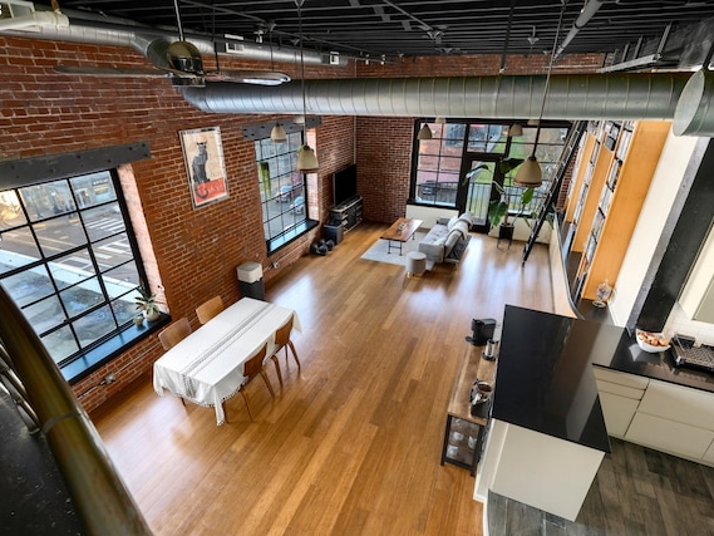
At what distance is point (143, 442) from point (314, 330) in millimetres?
2468

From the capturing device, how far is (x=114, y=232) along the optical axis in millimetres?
4170

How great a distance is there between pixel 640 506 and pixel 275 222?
6175 millimetres

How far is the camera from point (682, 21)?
345cm

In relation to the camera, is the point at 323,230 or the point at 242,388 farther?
the point at 323,230

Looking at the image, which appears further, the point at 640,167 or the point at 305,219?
the point at 305,219

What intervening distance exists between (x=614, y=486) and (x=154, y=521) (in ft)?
12.7

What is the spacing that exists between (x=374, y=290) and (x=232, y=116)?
351 centimetres

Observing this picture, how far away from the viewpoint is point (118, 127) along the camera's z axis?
149 inches

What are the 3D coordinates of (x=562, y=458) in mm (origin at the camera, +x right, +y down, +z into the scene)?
(1483, 1378, 2800)

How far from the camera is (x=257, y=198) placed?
237 inches

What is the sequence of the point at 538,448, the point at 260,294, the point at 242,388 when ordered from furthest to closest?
the point at 260,294 → the point at 242,388 → the point at 538,448

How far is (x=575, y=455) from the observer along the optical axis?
2749mm

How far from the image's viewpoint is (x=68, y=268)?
5347 millimetres

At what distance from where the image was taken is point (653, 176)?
4.05 meters

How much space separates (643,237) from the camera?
3.97 metres

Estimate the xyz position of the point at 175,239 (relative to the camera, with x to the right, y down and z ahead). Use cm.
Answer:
(-223, -35, 461)

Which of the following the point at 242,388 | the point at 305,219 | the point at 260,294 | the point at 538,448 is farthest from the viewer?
the point at 305,219

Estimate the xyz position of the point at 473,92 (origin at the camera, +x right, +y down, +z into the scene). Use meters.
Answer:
(1.07, -1.61, 3.54)

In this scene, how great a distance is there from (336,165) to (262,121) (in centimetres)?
294

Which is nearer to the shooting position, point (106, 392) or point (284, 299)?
point (106, 392)

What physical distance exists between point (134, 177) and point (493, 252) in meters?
6.79

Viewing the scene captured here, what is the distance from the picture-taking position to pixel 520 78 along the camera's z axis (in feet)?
11.3
